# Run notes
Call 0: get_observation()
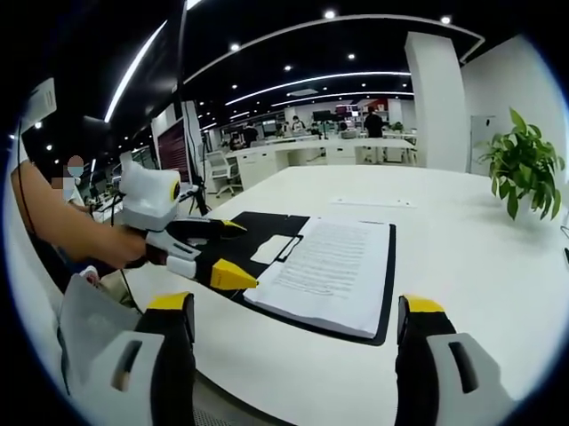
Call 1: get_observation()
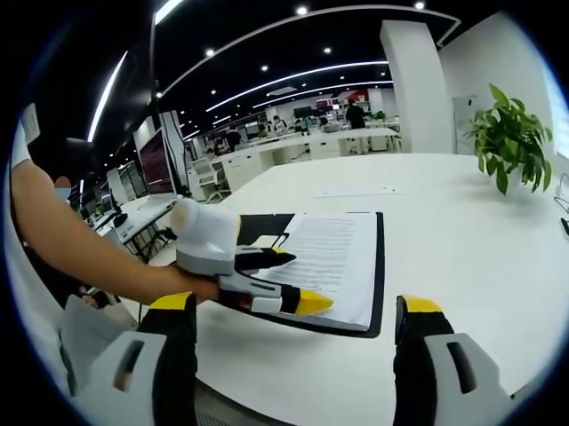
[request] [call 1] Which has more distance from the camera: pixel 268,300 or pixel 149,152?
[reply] Pixel 149,152 is further.
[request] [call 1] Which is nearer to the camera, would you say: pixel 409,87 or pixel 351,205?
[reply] Pretty sure it's pixel 351,205.
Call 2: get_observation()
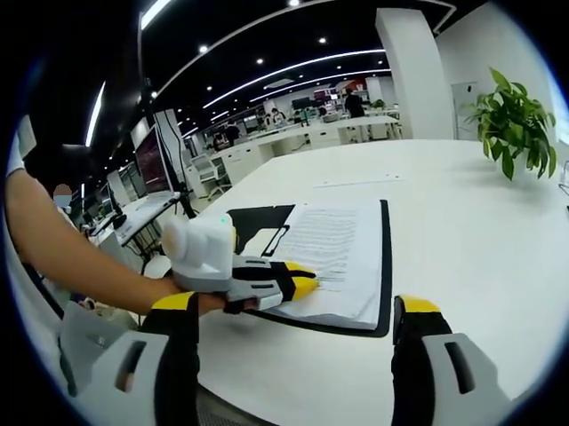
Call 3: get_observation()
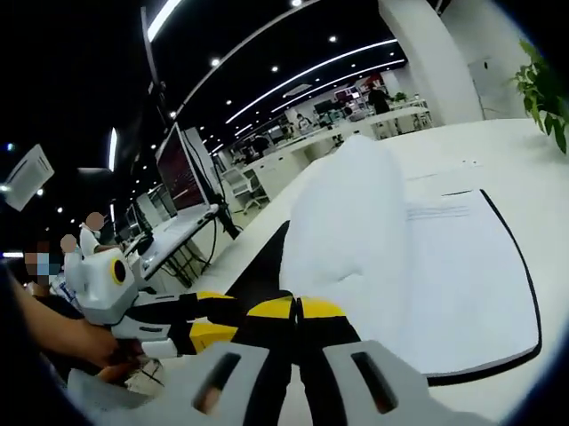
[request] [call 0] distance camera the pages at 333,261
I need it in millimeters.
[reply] Roughly 335 mm.
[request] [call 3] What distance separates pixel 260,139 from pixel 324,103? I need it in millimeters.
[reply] They're about 2261 mm apart.
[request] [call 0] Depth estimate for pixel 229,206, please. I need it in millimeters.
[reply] The camera is 724 mm from pixel 229,206.
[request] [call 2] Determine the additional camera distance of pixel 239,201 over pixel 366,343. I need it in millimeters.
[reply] Around 504 mm deeper.
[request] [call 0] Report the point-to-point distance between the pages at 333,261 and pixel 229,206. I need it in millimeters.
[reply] I'd say 523 mm.
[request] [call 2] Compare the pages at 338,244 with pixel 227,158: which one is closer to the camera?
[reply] Going with the pages at 338,244.
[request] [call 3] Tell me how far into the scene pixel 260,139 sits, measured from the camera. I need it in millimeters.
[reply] That's 4565 mm.
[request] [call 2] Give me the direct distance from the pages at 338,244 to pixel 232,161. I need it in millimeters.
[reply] Close to 2802 mm.
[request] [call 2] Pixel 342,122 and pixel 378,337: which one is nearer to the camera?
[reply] Pixel 378,337, by the look of it.
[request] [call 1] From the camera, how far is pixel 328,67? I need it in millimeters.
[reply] Roughly 3675 mm from the viewpoint.
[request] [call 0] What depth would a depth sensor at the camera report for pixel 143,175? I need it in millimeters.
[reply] 154 mm, roughly.
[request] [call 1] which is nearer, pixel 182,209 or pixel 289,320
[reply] Should be pixel 182,209.
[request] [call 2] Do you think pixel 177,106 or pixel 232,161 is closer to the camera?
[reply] Pixel 232,161 is nearer the lens.
